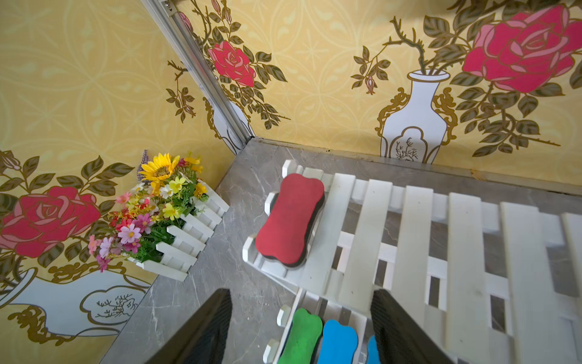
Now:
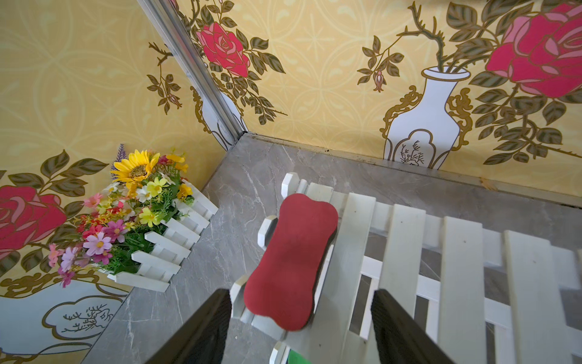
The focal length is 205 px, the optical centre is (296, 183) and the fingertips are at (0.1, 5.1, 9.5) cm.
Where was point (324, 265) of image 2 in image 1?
[315, 222]
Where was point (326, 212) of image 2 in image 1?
[316, 186]
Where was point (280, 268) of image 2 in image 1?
[281, 225]
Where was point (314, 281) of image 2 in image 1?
[305, 232]
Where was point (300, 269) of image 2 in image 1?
[296, 224]
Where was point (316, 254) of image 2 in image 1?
[307, 214]
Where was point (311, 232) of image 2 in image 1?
[304, 199]
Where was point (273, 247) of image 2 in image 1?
[276, 212]
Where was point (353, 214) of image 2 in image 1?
[337, 188]
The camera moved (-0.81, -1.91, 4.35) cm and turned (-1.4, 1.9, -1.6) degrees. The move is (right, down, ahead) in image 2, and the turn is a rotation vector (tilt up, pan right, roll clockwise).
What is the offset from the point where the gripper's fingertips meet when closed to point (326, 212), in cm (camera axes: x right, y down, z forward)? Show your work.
In image 1: (316, 186)
Lens distortion: small, but non-square pixels can throw off triangulation
Depth ~ 12.8 cm
Right of the camera = (x - centre x) * depth / focal length = (326 - 296) * 12.8 / 205 = 1.9 cm
Down from the camera = (y - centre y) * depth / focal length = (212 - 183) * 12.8 / 205 = 1.8 cm
From the fingertips = (right, down, depth) - fingertips = (1.9, 1.8, 12.8) - (0.1, 5.1, 9.5) = (1.8, -3.3, 3.3) cm
Between the fingers? no
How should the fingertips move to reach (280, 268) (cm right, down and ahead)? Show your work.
In image 1: (281, 225)
Lens distortion: small
Without the rotation = (281, 225) rotated by (1.4, -1.9, 1.6) degrees = (273, 219)
Shift in y = 219 - 268 = -49 px
Pixels from centre = 219 - 183 = 36 px
Depth = (focal length * move down - pixels from centre * move ahead) / shift = (205 * (-1.91) - 36 * 4.35) / (-49) = (-391.55 - 156.6) / (-49) = -548.15 / (-49) = 11.2 cm
Right of the camera ~ -0.9 cm
Down from the camera ~ 4.3 cm
From the fingertips = (right, down, depth) - fingertips = (-0.9, 4.3, 11.2) - (0.1, 5.1, 9.5) = (-1.0, -0.8, 1.7) cm
Between the fingers? no
